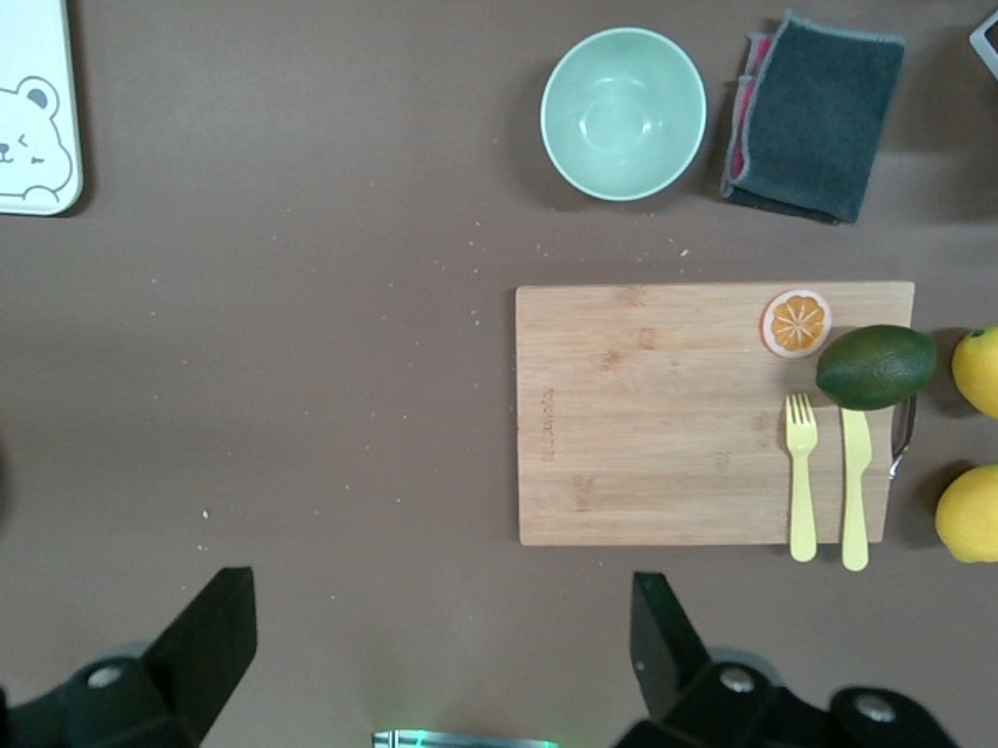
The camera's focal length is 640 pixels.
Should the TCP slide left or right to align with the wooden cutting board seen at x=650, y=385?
Right
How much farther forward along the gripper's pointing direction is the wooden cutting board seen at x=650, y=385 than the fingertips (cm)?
38.3 cm
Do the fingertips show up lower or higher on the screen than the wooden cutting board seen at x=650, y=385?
Lower
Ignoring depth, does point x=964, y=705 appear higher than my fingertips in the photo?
No
